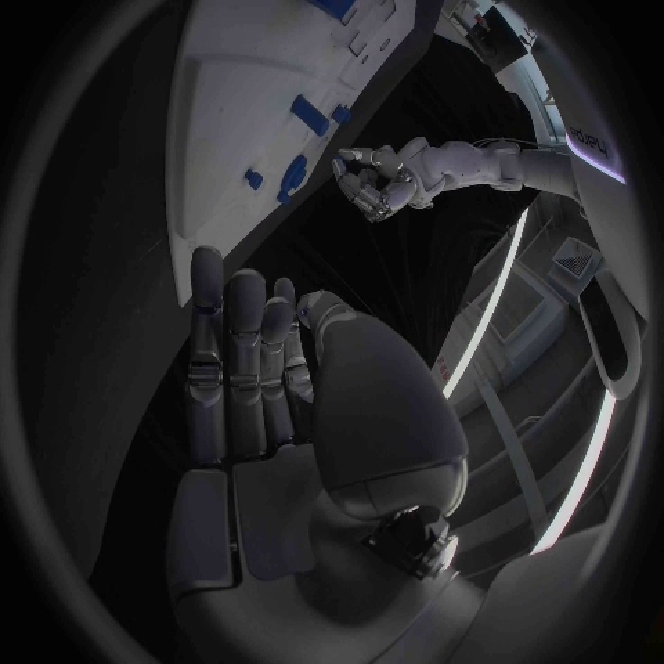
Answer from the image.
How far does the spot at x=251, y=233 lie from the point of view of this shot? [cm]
30.7 centimeters

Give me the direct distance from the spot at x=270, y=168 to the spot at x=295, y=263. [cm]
45.5 centimeters

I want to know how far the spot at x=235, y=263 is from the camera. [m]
0.327 meters

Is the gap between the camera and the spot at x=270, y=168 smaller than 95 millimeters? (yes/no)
no

